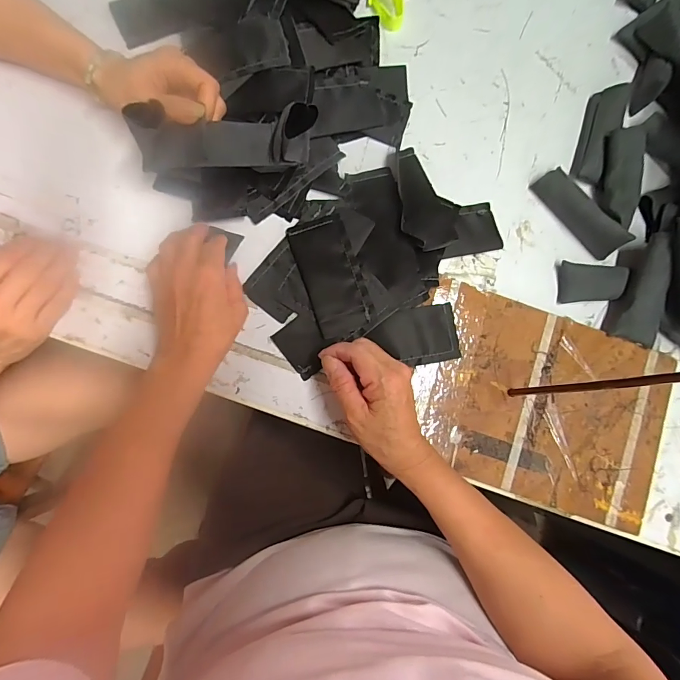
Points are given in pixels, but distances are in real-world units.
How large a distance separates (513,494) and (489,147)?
35.9 cm

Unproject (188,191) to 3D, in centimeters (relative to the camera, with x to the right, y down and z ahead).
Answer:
(-14.8, -14.6, 39.3)

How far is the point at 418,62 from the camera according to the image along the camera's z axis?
17.37 inches

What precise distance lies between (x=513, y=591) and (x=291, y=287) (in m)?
0.314

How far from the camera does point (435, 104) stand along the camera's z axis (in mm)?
437

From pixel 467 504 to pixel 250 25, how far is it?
493 millimetres

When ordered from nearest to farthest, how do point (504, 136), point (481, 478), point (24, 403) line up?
point (481, 478)
point (504, 136)
point (24, 403)

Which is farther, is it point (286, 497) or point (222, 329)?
point (286, 497)

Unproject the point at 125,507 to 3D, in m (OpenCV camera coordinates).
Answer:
(-0.146, 0.114, 0.272)

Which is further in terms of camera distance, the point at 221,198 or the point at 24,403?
the point at 24,403

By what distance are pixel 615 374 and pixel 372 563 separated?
11.75 inches

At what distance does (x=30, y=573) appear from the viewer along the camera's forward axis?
245 mm

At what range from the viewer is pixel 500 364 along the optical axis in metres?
0.391

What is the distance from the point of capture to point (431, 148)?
1.410 feet

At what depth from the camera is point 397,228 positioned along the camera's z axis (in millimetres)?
402

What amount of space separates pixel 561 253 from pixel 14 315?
1.696ft

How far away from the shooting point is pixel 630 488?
0.384 m

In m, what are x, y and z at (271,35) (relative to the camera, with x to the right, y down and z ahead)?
(-0.068, -0.302, 0.399)

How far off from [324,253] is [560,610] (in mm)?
350

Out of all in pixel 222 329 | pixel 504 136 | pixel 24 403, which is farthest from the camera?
pixel 24 403

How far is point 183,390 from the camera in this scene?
1.029 ft

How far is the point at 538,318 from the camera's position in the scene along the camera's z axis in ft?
1.312

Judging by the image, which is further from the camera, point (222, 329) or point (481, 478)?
point (481, 478)
